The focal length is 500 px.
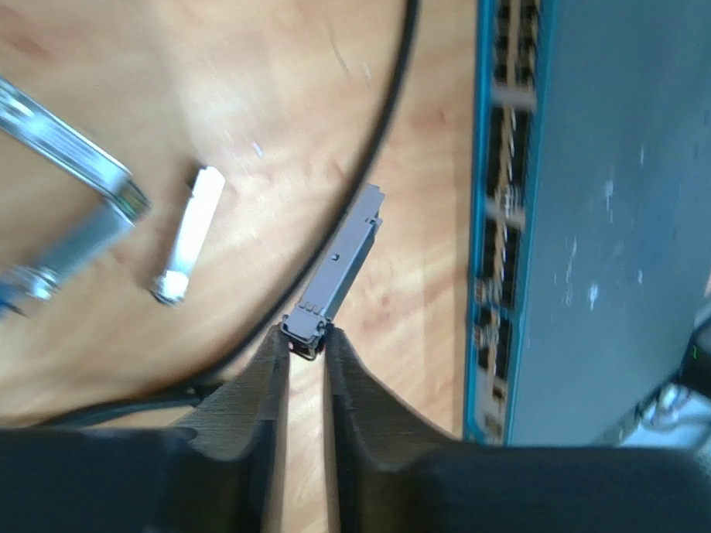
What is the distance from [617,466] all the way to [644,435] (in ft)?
2.62

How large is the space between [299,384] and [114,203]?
0.496 ft

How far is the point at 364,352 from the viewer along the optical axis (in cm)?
31.2

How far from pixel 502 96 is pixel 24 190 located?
229mm

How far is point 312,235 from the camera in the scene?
0.834 ft

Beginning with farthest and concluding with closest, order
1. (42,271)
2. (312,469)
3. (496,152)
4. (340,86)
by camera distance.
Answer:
(312,469)
(496,152)
(340,86)
(42,271)

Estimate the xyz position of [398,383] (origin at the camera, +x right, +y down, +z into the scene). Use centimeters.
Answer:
(2.8, 8.0, 34.5)

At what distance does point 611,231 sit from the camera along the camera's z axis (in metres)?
0.35

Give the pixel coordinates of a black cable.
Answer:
[408, 51]

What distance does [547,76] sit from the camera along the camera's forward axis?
25.2cm

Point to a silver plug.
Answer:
[338, 271]

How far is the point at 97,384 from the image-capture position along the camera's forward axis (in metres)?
0.21

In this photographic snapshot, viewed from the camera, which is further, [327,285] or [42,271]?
[42,271]

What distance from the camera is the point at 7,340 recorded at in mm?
182

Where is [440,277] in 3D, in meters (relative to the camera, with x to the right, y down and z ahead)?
(0.054, 0.007, 0.330)

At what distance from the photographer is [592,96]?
0.28 metres

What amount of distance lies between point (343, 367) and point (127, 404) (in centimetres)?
15.6

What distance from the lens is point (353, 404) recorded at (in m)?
0.09

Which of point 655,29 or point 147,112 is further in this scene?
point 655,29
